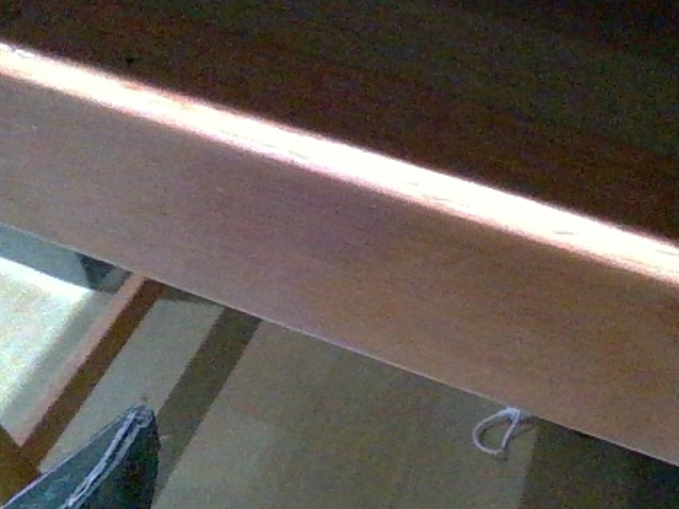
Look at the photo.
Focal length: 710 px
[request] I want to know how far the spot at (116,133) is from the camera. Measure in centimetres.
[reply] 11.4cm
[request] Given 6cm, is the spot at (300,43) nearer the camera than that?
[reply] No
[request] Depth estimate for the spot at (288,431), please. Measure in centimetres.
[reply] 81.2cm
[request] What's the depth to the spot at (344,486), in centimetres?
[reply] 77.1cm
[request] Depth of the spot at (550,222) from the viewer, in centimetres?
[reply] 9.5cm
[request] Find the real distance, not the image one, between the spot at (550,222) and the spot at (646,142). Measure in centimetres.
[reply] 3.4cm
